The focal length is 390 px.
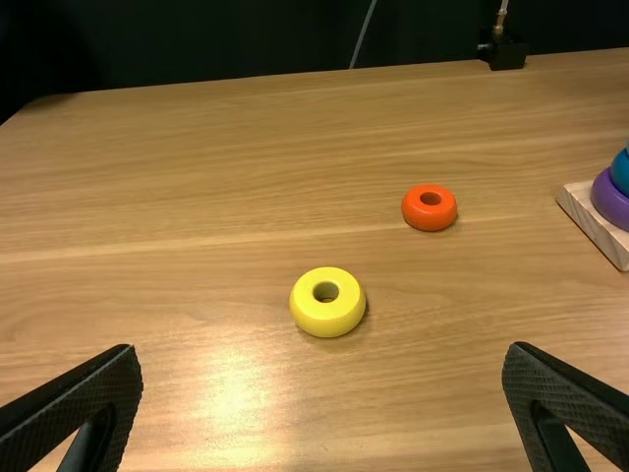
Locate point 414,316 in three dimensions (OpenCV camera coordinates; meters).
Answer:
(0.062, 0.053, 0.247)

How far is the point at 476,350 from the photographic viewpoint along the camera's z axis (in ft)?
0.743

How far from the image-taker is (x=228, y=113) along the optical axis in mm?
485

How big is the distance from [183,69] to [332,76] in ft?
0.751

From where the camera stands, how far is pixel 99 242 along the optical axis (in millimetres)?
319

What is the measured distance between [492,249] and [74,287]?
313 millimetres

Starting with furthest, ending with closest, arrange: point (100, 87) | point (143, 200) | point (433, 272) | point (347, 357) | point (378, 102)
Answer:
point (100, 87), point (378, 102), point (143, 200), point (433, 272), point (347, 357)

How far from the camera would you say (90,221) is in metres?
0.340

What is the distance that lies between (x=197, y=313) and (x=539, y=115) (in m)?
0.420

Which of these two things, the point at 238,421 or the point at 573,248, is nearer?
the point at 238,421

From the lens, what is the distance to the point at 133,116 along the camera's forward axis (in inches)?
19.60

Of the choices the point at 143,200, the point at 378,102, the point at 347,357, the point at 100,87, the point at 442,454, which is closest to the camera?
the point at 442,454

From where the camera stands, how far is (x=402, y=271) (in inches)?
10.86

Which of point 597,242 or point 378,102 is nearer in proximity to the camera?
point 597,242

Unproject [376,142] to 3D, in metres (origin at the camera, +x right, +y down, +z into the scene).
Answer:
(0.063, -0.098, 0.411)

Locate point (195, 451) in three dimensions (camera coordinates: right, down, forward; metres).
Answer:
(-0.063, 0.111, 0.195)

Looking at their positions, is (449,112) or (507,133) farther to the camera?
(449,112)

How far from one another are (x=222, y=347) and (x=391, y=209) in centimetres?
17.6

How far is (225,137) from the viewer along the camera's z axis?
43.9cm

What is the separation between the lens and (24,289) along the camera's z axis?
286 millimetres

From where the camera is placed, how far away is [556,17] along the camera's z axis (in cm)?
59.6

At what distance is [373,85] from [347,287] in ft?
1.216

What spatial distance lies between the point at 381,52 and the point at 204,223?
42.9 centimetres
